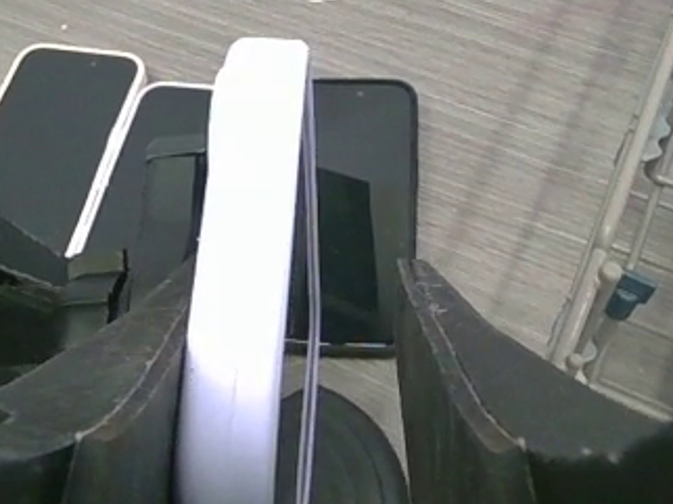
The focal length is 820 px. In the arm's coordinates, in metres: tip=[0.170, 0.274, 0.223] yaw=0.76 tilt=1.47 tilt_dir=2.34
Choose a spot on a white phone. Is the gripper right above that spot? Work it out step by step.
White phone: at (249, 310)
Going straight down, the gripper lands at: (309, 282)
Error right in the image ≈ -0.003 m
Error up in the image ≈ -0.023 m
Image right, in the arm's axes = (cos(yaw), sin(yaw)) = (cos(0.76), sin(0.76)) = (0.725, 0.689)
Image up, in the arm's axes = (-sin(yaw), cos(yaw)) = (-0.689, 0.725)
Move = error right × image right + error up × image up = -0.003 × (0.725, 0.689) + (-0.023) × (-0.689, 0.725) = (0.014, -0.019) m
New position = tip + move = (0.170, 0.274) + (0.014, -0.019) = (0.184, 0.255) m
Length of the move = √(0.014² + (-0.019)²) = 0.024 m
Lined up (within 0.02 m)? 0.024 ≥ 0.02, so no
